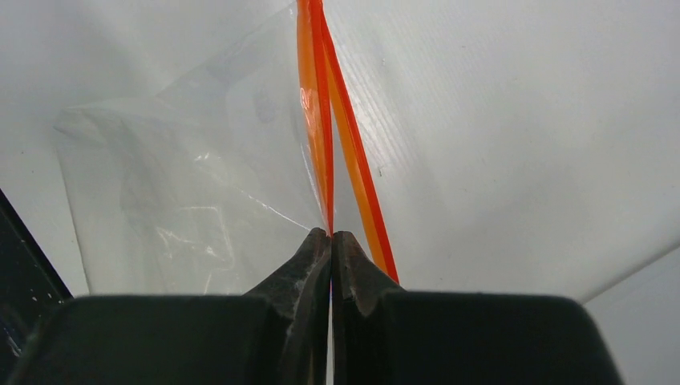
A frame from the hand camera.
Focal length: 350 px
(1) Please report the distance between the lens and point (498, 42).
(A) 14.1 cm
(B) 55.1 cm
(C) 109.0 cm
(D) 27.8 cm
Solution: D
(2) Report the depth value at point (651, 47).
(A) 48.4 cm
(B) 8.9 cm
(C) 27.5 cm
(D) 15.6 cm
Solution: C
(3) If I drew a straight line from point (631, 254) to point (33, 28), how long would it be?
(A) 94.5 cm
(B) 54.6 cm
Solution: B
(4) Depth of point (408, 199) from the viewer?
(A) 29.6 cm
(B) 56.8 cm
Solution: A
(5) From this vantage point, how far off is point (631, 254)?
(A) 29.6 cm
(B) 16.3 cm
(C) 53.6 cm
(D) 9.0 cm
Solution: A
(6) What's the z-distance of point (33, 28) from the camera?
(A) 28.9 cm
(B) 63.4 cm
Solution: A
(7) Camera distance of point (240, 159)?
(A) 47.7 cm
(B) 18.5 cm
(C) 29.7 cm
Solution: C
